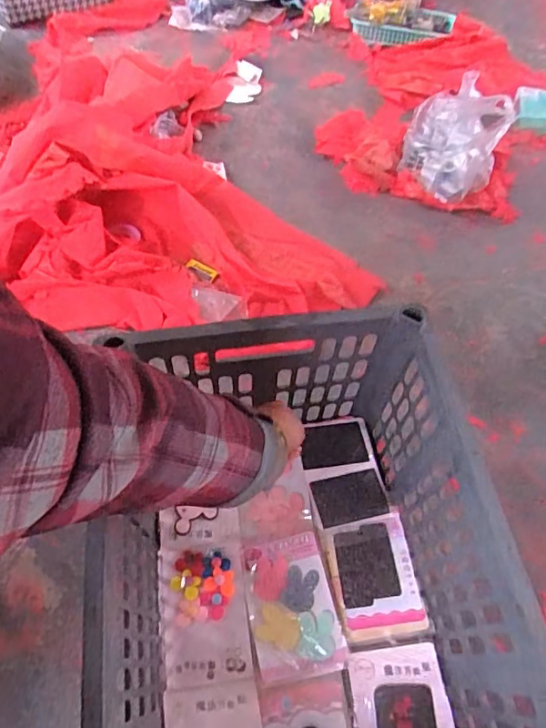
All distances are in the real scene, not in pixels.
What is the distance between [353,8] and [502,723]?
144.8 centimetres

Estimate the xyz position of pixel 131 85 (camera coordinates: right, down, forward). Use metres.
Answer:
(-0.281, -0.554, 1.003)

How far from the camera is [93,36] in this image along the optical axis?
51.07 inches

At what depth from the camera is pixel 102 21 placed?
1.33m

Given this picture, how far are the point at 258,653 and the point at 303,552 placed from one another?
0.383 ft

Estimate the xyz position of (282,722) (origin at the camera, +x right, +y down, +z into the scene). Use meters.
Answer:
(0.010, 0.370, 0.521)

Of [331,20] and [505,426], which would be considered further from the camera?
[331,20]

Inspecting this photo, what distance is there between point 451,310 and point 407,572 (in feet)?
1.53

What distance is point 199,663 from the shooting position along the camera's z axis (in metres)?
0.54

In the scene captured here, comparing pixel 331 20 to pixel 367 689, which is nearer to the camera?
pixel 367 689

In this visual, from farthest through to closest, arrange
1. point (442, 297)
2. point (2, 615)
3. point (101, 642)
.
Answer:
1. point (442, 297)
2. point (2, 615)
3. point (101, 642)

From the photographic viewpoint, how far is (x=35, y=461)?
234 millimetres

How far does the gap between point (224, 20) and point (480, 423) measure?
123.0 cm

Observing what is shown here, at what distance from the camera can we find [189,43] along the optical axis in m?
1.32

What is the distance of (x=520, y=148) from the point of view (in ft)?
3.62

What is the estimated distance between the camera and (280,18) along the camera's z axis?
1.30 meters

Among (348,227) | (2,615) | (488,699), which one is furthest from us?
(348,227)

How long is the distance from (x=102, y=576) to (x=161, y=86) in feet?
3.22

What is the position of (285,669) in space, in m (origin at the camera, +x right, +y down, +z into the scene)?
(0.013, 0.324, 0.536)

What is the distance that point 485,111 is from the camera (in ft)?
3.04

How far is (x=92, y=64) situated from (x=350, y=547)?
113.6 cm

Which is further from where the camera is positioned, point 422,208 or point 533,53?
point 533,53

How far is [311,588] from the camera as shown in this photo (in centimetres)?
57.9
